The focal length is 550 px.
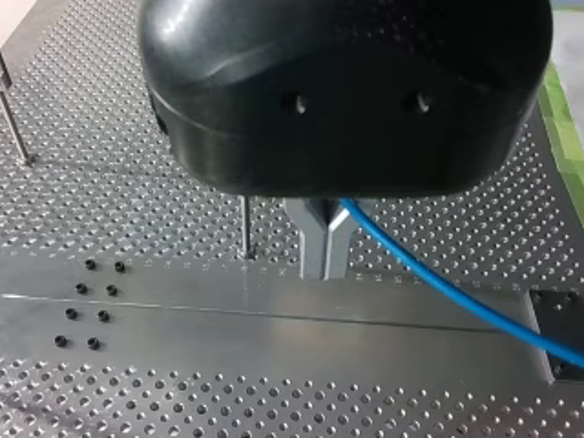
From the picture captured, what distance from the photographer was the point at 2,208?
0.618 metres

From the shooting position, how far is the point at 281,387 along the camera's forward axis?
486 millimetres

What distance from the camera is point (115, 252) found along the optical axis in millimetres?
583

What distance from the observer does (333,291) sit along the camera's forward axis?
56.1 cm

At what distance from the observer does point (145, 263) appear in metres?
0.574

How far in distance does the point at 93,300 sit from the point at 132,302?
3.8cm

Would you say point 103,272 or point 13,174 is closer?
point 103,272

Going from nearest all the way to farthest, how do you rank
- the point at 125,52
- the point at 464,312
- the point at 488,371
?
the point at 488,371
the point at 464,312
the point at 125,52

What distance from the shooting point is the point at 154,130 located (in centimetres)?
72.5

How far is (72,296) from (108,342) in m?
0.068

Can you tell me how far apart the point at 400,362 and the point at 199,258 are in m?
0.230

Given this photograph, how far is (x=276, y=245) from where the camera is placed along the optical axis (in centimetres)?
60.0

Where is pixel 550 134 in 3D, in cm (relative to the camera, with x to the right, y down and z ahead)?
(34.5, -11.3, 75.4)

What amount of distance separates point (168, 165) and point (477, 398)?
432 millimetres

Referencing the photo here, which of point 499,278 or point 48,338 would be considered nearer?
point 48,338

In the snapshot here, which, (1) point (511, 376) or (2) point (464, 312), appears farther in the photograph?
(2) point (464, 312)

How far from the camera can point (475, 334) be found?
53.2 cm

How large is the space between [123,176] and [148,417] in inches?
12.15

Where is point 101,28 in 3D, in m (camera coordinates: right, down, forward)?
(-0.304, -0.304, 0.892)

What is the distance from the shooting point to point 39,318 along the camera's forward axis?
1.714ft

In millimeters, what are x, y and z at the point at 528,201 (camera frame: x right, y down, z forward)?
(278, -20, 661)

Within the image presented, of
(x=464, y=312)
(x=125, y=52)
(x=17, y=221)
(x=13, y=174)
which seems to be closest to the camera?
(x=464, y=312)

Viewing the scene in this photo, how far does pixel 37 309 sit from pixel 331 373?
0.941 ft
